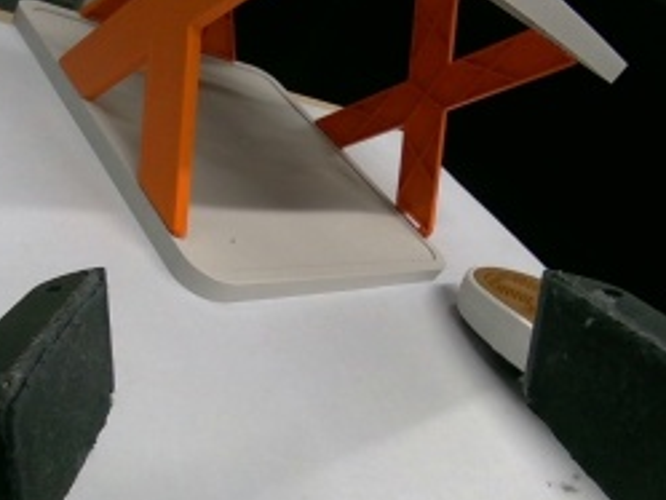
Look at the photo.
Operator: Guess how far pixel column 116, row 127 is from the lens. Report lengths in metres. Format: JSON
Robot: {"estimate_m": 0.304}
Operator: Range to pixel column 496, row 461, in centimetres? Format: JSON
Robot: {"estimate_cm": 29.5}
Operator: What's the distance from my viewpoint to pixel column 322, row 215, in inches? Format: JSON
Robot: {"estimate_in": 14.8}
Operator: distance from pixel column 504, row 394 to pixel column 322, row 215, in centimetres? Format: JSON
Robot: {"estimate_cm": 15.4}
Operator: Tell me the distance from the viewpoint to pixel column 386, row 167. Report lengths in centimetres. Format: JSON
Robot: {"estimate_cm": 57.1}
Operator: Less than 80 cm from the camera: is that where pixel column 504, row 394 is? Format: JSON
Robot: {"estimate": true}
